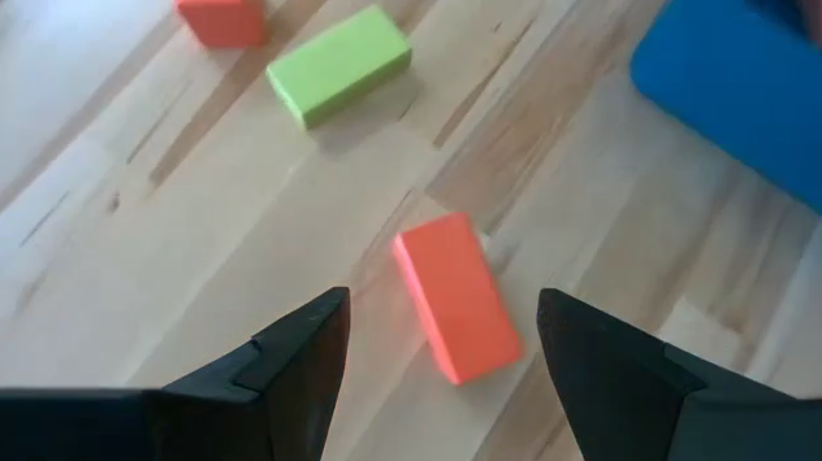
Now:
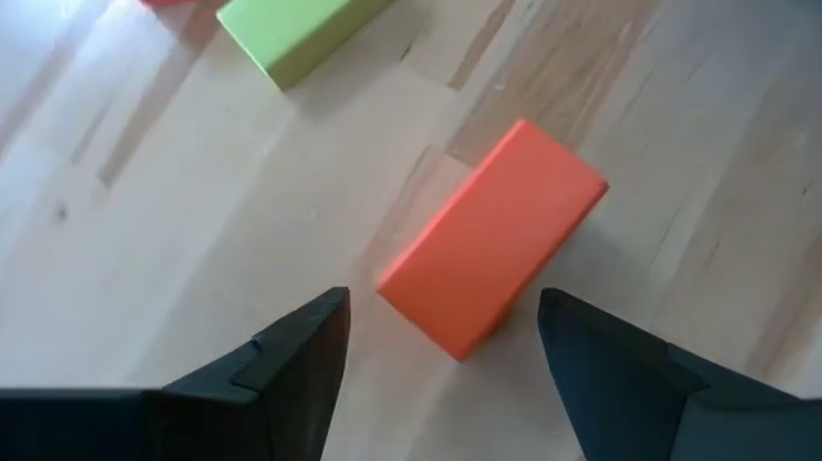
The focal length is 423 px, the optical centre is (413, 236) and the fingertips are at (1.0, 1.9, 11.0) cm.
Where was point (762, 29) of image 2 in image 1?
[644, 137]
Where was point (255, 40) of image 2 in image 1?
[299, 91]
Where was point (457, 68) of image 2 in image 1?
[439, 131]
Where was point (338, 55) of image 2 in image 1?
[352, 109]
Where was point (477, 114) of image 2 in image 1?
[450, 168]
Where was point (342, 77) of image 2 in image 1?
[354, 126]
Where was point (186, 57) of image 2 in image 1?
[230, 93]
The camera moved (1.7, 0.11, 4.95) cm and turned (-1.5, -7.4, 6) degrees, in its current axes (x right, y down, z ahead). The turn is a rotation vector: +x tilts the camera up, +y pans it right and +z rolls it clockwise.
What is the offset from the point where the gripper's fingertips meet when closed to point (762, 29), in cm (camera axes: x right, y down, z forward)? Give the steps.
In image 1: (644, 137)
Lens distortion: small
With the camera's turn undone = (644, 137) rotated by (1.5, 7.4, -6) degrees = (709, 88)
Shift in y = 88 - 29 = 59 px
Pixels from centre = 88 - 236 = -148 px
Depth = (focal length * move down - pixels from centre * move ahead) / shift = (423 * 0.11 - (-148) * 4.95) / 59 = (46.53 - (-732.6)) / 59 = 779.13 / 59 = 13.2 cm
Right of the camera ≈ 11.0 cm
Down from the camera ≈ -6.6 cm
From the fingertips = (right, down, depth) - fingertips = (11.0, -6.6, 13.2) - (1.0, 1.9, 11.0) = (10.0, -8.5, 2.2) cm
Between the fingers? no
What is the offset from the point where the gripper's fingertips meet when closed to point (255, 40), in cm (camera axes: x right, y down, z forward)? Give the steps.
In image 1: (299, 91)
Lens distortion: small
With the camera's turn undone = (299, 91) rotated by (1.5, 7.4, -6) degrees = (340, 92)
Shift in x = 340 - 255 = 85 px
Pixels from centre = 340 - 413 = -73 px
Depth = (focal length * move right - pixels from centre * move ahead) / shift = (423 * 1.7 - (-73) * 4.95) / 85 = (719.1 - (-361.35)) / 85 = 1080.45 / 85 = 12.7 cm
Right of the camera = (x - centre x) * depth / focal length = (255 - 413) * 12.7 / 423 = -4.7 cm
Down from the camera = (y - centre y) * depth / focal length = (40 - 236) * 12.7 / 423 = -5.9 cm
From the fingertips = (right, down, depth) - fingertips = (-4.7, -5.9, 12.7) - (1.0, 1.9, 11.0) = (-5.7, -7.8, 1.7) cm
Between the fingers? no
